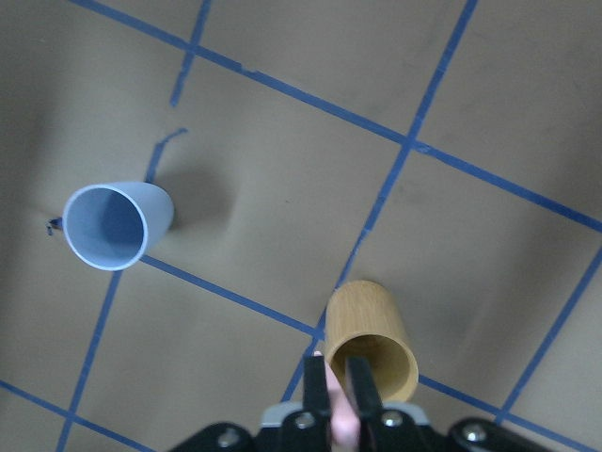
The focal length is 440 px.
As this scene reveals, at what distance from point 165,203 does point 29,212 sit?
18.0 centimetres

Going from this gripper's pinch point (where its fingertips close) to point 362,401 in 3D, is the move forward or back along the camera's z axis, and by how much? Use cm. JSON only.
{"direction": "back", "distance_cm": 3.4}

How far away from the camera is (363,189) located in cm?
47.1

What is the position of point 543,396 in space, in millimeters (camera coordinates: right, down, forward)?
(278, 198, 504)

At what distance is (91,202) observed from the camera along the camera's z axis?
1.390ft

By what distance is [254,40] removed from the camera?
44.8 cm

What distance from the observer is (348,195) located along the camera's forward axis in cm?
47.4

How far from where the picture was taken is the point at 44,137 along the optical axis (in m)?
0.49

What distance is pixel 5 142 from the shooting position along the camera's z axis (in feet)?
1.63

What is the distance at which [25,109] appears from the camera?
0.48m

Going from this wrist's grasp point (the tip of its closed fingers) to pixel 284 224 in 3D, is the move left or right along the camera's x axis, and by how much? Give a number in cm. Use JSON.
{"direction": "left", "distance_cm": 3.2}

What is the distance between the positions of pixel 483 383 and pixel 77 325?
0.49 metres

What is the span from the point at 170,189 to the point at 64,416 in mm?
341

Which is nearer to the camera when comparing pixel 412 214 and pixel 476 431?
pixel 476 431

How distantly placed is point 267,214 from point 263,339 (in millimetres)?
151

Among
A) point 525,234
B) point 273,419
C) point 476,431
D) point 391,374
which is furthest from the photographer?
point 525,234

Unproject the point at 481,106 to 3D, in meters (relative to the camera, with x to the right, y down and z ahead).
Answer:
(0.181, -0.121, 0.443)

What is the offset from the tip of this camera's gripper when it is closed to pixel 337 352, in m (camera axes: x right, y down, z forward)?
(0.023, 0.072, 0.287)

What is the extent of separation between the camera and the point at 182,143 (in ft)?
1.57

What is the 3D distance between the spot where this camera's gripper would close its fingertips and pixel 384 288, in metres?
0.34

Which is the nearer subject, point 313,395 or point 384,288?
point 313,395

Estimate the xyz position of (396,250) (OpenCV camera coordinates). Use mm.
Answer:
(103, 26, 482)

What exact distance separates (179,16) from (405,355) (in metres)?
0.40

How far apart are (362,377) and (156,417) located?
501 millimetres

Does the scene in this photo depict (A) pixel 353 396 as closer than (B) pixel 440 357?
Yes

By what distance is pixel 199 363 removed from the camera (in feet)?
1.75

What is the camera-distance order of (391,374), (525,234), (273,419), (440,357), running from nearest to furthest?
(273,419) → (391,374) → (525,234) → (440,357)
